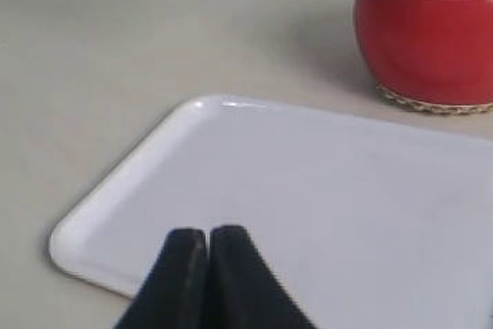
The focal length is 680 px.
Q: If I draw an arrow from the gripper to the drum, does it point left or right? Format: JSON
A: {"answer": "right"}
Q: The drum would end up on which side, right or left, if the picture were turned through 180°? Format: JSON
A: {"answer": "left"}
